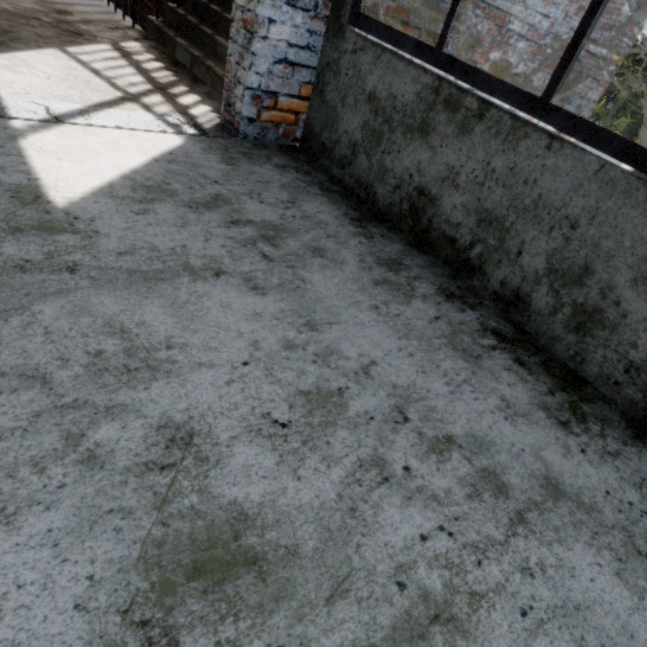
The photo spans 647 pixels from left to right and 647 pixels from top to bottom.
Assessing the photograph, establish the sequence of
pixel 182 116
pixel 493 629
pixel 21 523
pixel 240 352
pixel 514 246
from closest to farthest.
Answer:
pixel 21 523
pixel 493 629
pixel 240 352
pixel 514 246
pixel 182 116

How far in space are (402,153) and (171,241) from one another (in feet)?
5.00

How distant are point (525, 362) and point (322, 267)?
1059 mm

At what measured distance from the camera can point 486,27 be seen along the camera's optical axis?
390 cm

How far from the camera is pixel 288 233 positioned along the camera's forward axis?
2391 millimetres

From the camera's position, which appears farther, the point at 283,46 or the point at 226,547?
the point at 283,46

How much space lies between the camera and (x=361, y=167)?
10.1 feet

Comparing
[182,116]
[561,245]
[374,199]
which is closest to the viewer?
[561,245]

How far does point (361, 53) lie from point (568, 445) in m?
2.58

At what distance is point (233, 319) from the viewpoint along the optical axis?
1.70m

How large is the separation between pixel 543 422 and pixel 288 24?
2.81m

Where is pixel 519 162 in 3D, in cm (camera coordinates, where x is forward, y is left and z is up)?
(221, -95, 76)

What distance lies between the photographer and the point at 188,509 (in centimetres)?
107

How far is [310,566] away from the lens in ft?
3.38

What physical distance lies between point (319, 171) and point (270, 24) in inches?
34.5

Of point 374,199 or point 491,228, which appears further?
point 374,199

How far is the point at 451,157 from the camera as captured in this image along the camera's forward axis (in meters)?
2.52

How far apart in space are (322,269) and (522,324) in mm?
1082

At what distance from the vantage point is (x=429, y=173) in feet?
8.68

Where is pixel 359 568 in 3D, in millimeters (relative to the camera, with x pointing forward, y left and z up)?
(1057, -92, -619)

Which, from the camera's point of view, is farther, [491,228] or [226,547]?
[491,228]

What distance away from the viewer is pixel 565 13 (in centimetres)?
431

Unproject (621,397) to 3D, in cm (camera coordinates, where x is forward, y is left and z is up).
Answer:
(196, -136, -34)
